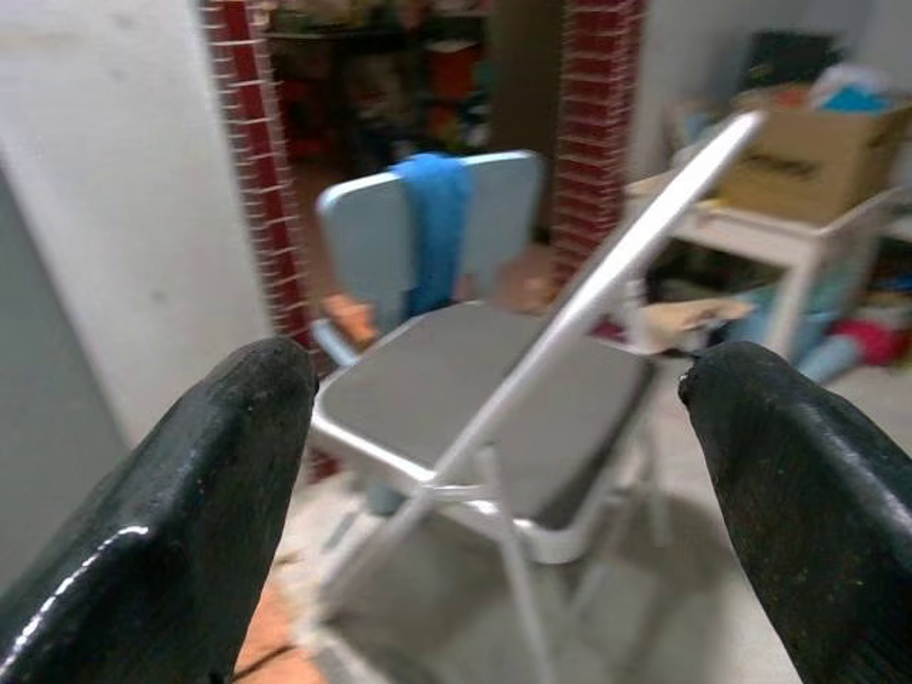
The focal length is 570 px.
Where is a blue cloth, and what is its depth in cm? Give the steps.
Location: (435, 214)
Edges: (429, 152), (442, 307)
Size in the image = sqrt((442 - 429)**2 + (307 - 152)**2) = 156 px
True size ~ 24.3 cm
Distance = focal length * true size / size in the image = 570 * 24.3 / 156 = 88.8 cm
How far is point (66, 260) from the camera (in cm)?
75.9
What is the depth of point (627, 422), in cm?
74.3
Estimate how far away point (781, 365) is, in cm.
8.3
